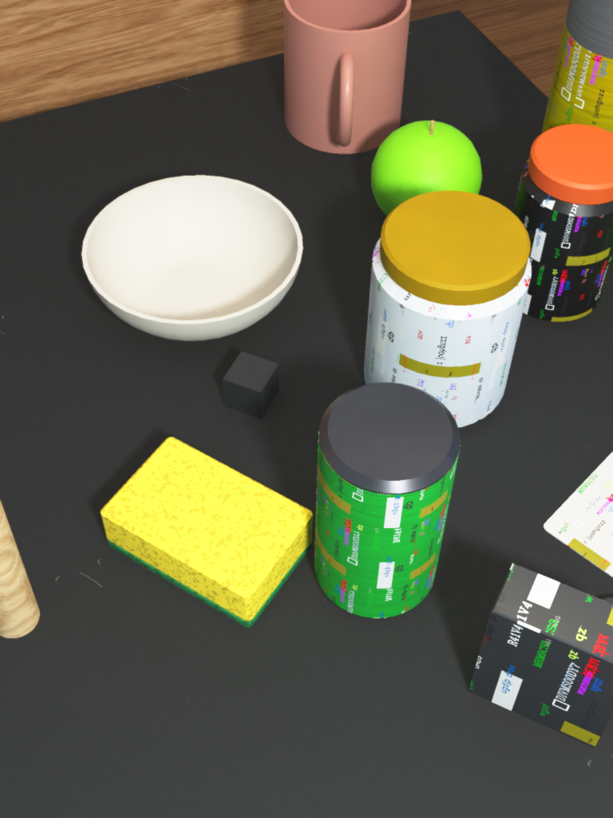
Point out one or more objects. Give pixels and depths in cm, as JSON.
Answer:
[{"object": "can", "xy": [382, 497], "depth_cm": 49.0}, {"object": "box", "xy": [549, 656], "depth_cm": 49.4}]

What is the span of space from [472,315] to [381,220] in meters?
0.222

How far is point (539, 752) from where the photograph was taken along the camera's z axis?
0.534 m

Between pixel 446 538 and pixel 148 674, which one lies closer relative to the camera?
pixel 148 674

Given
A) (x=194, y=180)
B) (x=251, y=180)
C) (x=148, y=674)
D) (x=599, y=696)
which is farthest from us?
(x=251, y=180)

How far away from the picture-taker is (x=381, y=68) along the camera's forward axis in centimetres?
78.5

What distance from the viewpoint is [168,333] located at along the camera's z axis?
26.20 inches

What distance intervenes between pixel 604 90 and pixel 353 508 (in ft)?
1.094

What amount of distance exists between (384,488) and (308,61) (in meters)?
0.412

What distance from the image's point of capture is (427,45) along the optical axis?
0.931 metres

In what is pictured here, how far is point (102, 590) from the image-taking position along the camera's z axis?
589mm

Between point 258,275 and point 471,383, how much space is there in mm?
184

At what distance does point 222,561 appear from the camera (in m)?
0.562

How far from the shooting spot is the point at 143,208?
74.1 cm

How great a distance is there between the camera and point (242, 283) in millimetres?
736

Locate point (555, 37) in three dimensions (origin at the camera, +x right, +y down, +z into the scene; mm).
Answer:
(490, -730, 2145)

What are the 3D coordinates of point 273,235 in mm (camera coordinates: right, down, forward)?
(-22, -117, 736)

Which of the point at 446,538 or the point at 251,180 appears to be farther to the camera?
the point at 251,180
